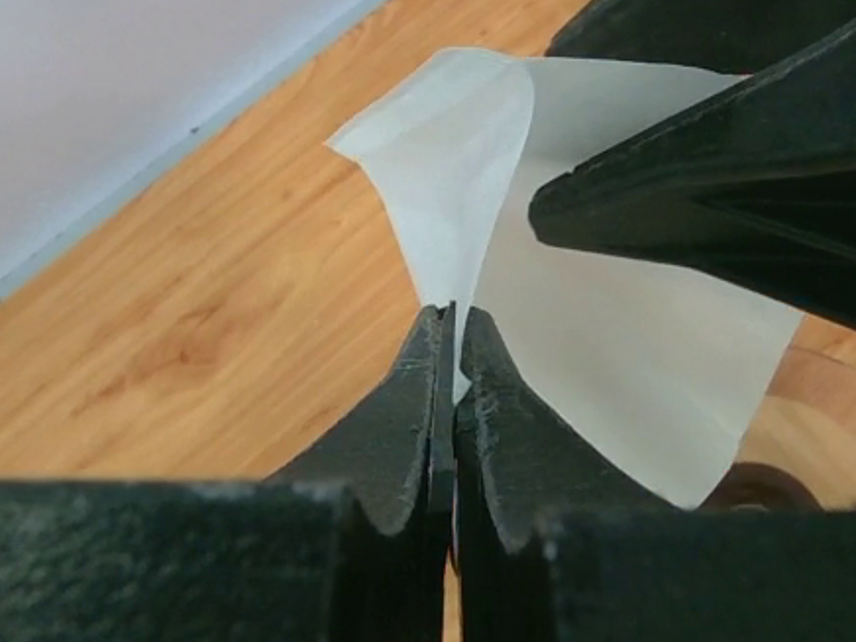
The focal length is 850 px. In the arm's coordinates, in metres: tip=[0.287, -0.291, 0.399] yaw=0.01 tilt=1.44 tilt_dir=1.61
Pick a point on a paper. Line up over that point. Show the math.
Paper: pixel (485, 128)
Spot straight below the gripper: (616, 612)
Offset right in the picture ≈ 0.010 m (measured in the arm's xy plane; from this camera angle, the point appears left of the landing spot)
Offset up in the picture ≈ 0.025 m
Picture right, in the arm's axes = (cos(yaw), sin(yaw)) = (cos(0.01), sin(0.01)) = (1.000, 0.010)
Picture up, in the arm's axes = (-sin(yaw), cos(yaw)) = (-0.010, 1.000)
Move = offset right × picture right + offset up × picture up = 0.010 × (1.000, 0.010) + 0.025 × (-0.010, 1.000) = (0.010, 0.025) m
New position = tip + move = (0.287, -0.291) + (0.010, 0.025) = (0.297, -0.266) m
Distance to move = √(0.010² + 0.025²) = 0.027 m
Lined up to begin with (within 0.02 m)? 0.027 ≥ 0.02, so no
